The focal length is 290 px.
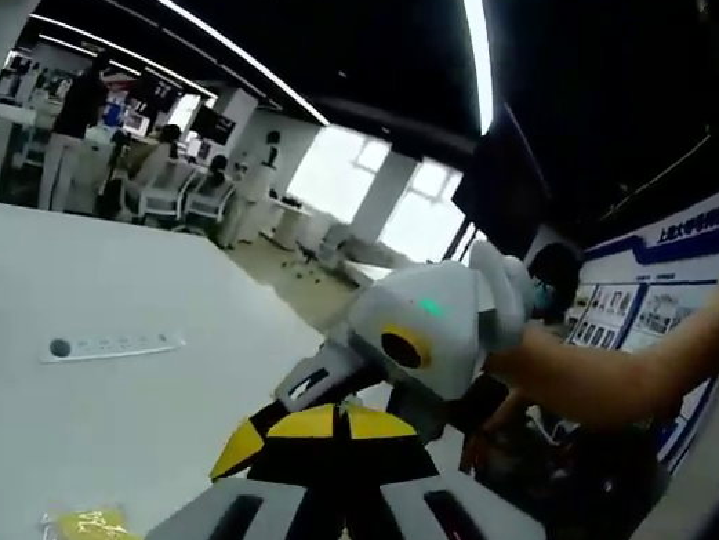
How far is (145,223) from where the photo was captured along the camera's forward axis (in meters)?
2.078

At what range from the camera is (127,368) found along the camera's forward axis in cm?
33.2

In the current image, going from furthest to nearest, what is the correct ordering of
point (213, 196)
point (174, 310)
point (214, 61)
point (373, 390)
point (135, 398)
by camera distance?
point (214, 61) > point (213, 196) > point (373, 390) > point (174, 310) > point (135, 398)

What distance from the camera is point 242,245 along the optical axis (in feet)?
13.055

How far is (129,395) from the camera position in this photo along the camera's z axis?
0.958ft

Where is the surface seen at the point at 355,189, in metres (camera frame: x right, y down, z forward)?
(-0.067, -1.475, 5.257)

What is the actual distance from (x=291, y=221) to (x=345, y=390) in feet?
15.861

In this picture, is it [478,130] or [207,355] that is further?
[478,130]

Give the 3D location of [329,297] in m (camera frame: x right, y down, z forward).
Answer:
(-0.399, 0.364, 3.836)

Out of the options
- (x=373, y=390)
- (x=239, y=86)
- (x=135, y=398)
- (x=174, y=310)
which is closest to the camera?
(x=135, y=398)

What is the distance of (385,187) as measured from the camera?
512.7cm

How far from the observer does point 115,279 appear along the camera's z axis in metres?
0.491

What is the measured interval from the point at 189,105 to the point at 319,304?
535.2 cm

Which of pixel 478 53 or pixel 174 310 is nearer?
pixel 174 310

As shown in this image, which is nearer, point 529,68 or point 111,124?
point 529,68

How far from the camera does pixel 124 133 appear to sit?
2.089 meters

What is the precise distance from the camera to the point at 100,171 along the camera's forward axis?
1.866m

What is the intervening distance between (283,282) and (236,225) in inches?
36.65

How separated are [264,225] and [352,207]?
64.27 inches

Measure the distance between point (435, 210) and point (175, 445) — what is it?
501.4 centimetres

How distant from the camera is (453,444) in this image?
0.617m

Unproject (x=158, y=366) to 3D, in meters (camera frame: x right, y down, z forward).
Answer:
(-0.332, 0.163, 0.382)

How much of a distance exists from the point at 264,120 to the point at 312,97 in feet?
5.994
